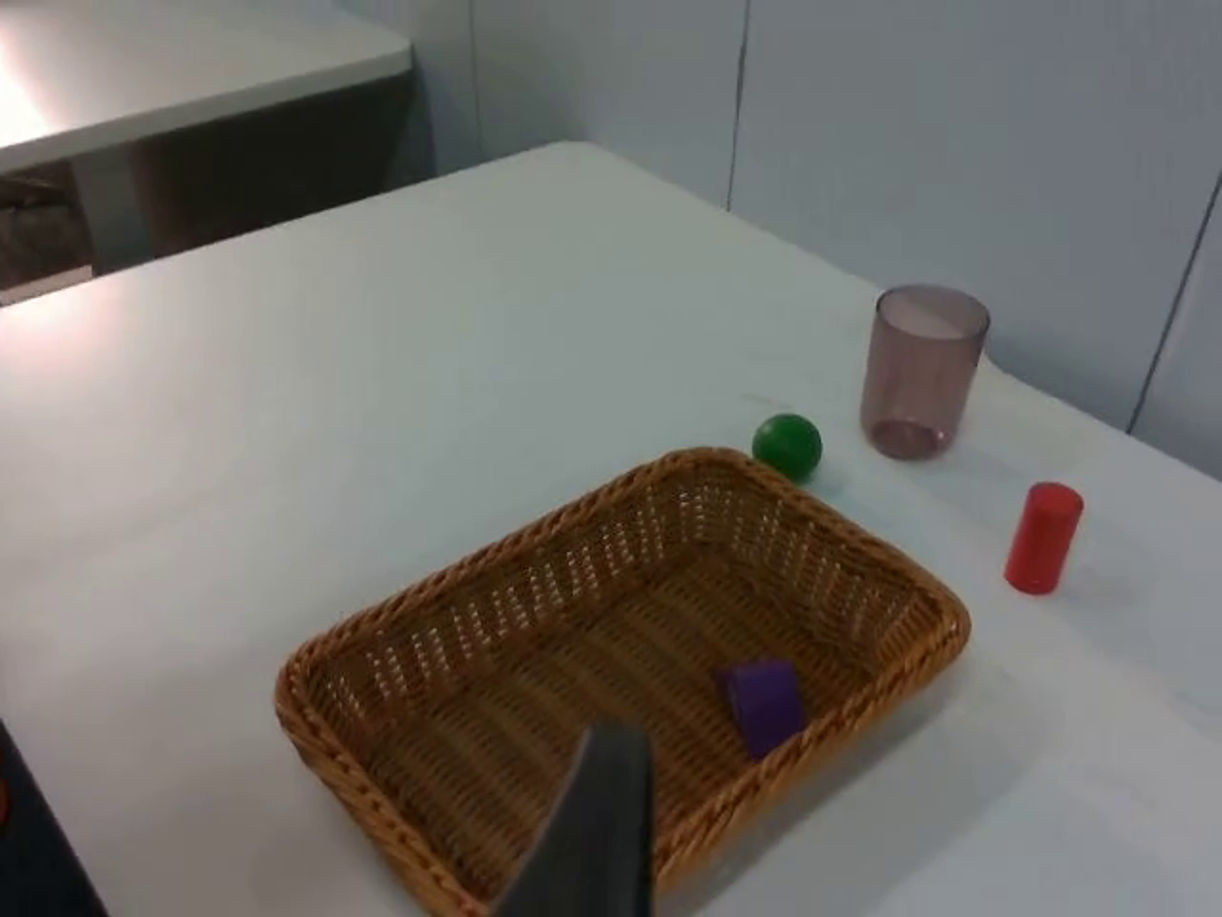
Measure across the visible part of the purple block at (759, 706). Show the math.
Real span ≈ 3.4 cm
Edge pixels: (734, 717), (799, 691)
Span in the image = √((799 - 734)² + (717 - 691)²) = 70 px
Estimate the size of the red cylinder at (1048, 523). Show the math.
Real span ≈ 6.6 cm
Edge pixels: (1025, 592), (1061, 486)
Span in the image = √((1061 - 1025)² + (592 - 486)²) = 112 px
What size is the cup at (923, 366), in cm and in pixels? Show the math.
Real span ≈ 11.2 cm
Edge pixels: (907, 458), (938, 287)
Span in the image = √((938 - 907)² + (458 - 287)²) = 174 px
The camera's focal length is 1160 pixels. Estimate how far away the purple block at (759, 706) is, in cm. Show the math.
Distance = focal length · real span / span in the image = 1160 · 3.4 / 70 = 56.3 cm
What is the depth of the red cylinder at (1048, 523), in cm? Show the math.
Distance = focal length · real span / span in the image = 1160 · 6.6 / 112 = 68.4 cm
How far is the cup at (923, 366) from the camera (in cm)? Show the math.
Distance = focal length · real span / span in the image = 1160 · 11.2 / 174 = 74.7 cm
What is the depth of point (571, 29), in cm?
117.1
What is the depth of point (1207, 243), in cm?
74.3
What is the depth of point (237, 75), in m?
1.330
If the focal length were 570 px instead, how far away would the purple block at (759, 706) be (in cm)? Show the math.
Distance = focal length · real span / span in the image = 570 · 3.4 / 70 = 27.7 cm
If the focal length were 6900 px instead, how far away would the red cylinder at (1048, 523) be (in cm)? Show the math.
Distance = focal length · real span / span in the image = 6900 · 6.6 / 112 = 406.6 cm
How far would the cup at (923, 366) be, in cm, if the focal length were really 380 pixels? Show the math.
Distance = focal length · real span / span in the image = 380 · 11.2 / 174 = 24.5 cm
